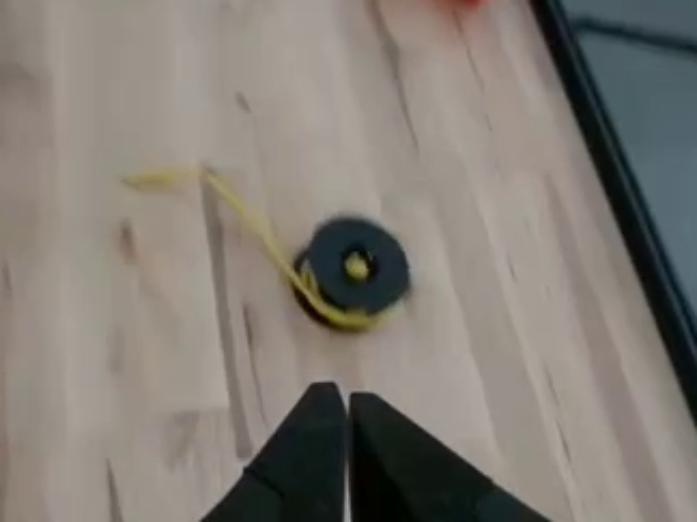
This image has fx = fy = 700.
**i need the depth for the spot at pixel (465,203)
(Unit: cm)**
Close to 54.8 cm.

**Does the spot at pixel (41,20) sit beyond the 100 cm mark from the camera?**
No

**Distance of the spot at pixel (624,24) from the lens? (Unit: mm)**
The spot at pixel (624,24) sits about 2352 mm away.

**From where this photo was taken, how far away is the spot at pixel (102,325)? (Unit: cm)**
The camera is 38.0 cm from the spot at pixel (102,325).

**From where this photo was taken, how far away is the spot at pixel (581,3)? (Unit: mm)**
About 2306 mm from the camera.

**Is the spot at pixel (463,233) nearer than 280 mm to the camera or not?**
No

